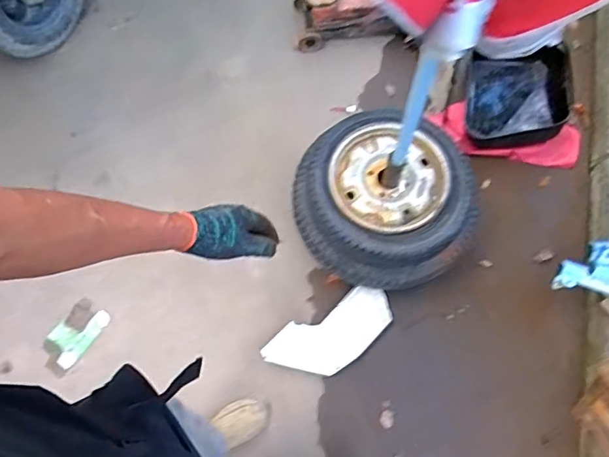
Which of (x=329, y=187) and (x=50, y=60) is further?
(x=50, y=60)

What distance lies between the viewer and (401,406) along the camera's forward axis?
1.446 meters

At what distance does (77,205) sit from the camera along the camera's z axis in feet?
1.699

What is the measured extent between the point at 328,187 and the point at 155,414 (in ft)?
3.022

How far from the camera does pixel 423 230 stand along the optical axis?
1.341 m

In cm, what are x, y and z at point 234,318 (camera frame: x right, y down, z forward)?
(-22.3, 28.8, 158.4)

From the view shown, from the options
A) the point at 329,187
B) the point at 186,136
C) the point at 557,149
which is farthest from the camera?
the point at 186,136

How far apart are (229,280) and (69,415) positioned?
45.56 inches

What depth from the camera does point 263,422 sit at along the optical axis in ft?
4.686

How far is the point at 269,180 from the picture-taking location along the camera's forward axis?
5.830ft

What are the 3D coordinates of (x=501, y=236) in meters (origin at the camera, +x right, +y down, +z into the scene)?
(0.665, 0.025, 1.669)

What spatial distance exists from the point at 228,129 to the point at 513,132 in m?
1.038

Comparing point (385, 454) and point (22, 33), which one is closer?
point (385, 454)

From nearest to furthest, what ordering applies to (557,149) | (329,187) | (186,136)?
(329,187)
(557,149)
(186,136)

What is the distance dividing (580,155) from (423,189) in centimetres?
70.9

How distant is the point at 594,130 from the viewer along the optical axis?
168.3 cm

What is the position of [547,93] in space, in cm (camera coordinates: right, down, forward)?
(87.9, -49.1, 179.2)

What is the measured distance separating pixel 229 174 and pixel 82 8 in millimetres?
1093

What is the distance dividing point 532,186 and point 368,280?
730mm

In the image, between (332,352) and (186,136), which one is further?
(186,136)

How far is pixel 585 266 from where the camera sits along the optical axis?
3.945ft

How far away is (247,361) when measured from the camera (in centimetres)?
150.1

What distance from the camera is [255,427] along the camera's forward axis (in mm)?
1422
